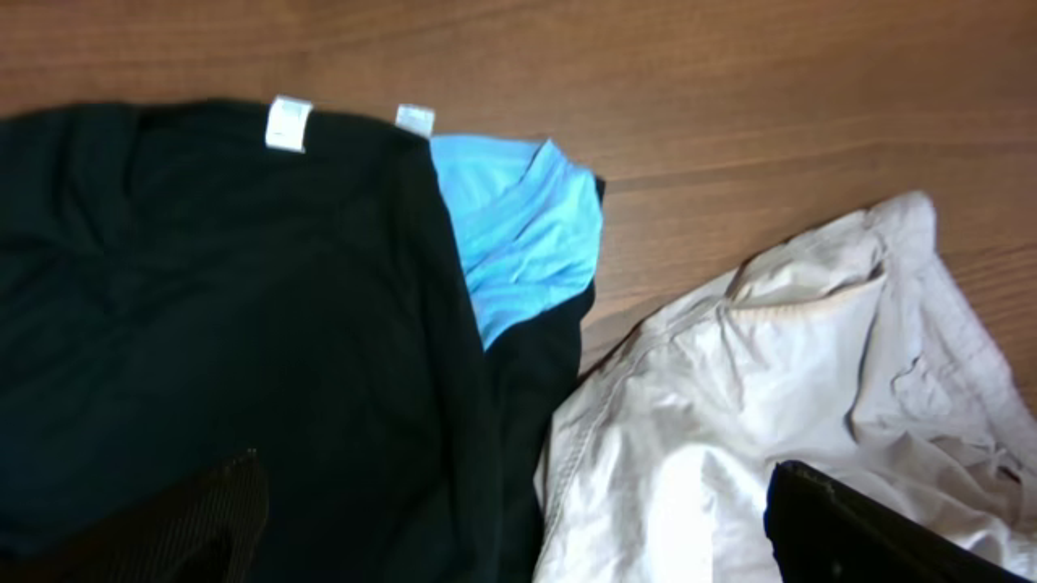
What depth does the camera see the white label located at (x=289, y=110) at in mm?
about 362 millimeters
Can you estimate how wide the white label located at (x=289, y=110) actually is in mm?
about 26 millimeters
